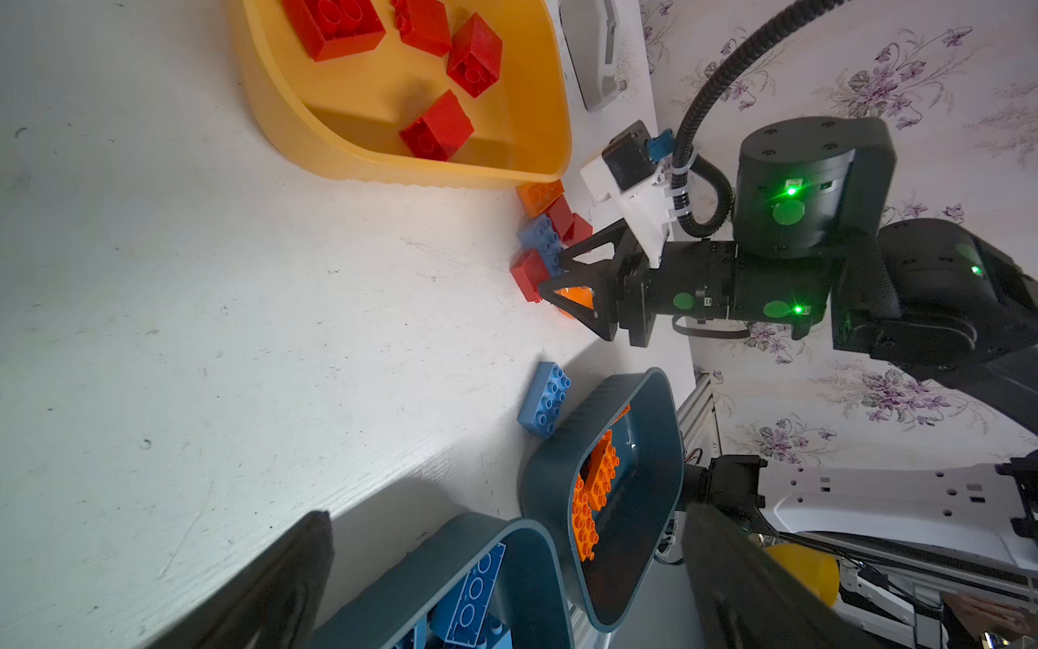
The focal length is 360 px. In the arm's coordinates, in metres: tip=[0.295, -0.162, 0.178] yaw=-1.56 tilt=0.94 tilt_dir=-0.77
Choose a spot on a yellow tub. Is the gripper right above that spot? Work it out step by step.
Yellow tub: pixel (333, 111)
Spot straight below the gripper: (306, 446)
Offset right in the picture ≈ -0.002 m
Offset up in the picture ≈ 0.198 m
Picture right, in the arm's axes = (cos(yaw), sin(yaw)) = (cos(-1.56), sin(-1.56)) = (0.011, -1.000)
Picture up, in the arm's axes = (-sin(yaw), cos(yaw)) = (1.000, 0.011)
Move = offset right × picture right + offset up × picture up = -0.002 × (0.011, -1.000) + 0.198 × (1.000, 0.011) = (0.198, 0.004) m
Goal = tip + move = (0.295, -0.162) + (0.198, 0.004) = (0.493, -0.158) m
Length of the move = √(0.198² + 0.004²) = 0.198 m
Lined up (within 0.02 m)? 0.198 ≥ 0.02, so no
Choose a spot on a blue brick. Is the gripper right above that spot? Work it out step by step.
Blue brick: pixel (545, 395)
Spot straight below the gripper: (306, 446)
Offset right in the picture ≈ 0.203 m
Offset up in the picture ≈ 0.023 m
Picture right, in the arm's axes = (cos(yaw), sin(yaw)) = (cos(-1.56), sin(-1.56)) = (0.011, -1.000)
Picture up, in the arm's axes = (-sin(yaw), cos(yaw)) = (1.000, 0.011)
Move = offset right × picture right + offset up × picture up = 0.203 × (0.011, -1.000) + 0.023 × (1.000, 0.011) = (0.025, -0.203) m
Goal = tip + move = (0.295, -0.162) + (0.025, -0.203) = (0.320, -0.365) m
Length of the move = √(0.025² + (-0.203)²) = 0.205 m
Lined up (within 0.02 m)? 0.205 ≥ 0.02, so no
